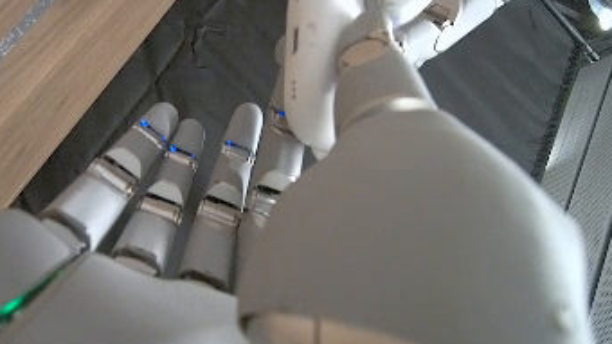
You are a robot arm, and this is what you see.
I want to know how far the spot at 605,314 is from the spot at 4,116.
[a] 1820 millimeters
[b] 3439 millimeters
[a]

Depth reading at the spot at 605,314?
[a] 2915 millimeters
[b] 1538 millimeters
[b]

Tell me the distance from the viewpoint to the spot at 148,256.
[a] 153 millimeters
[b] 101 millimeters
[b]

Is the spot at 564,29 or is the spot at 569,195 the farther one from the camera?
[a] the spot at 564,29
[b] the spot at 569,195
[b]

Of the spot at 315,87 and the spot at 71,54, which one is farther from the camera?
[a] the spot at 315,87
[b] the spot at 71,54
[b]

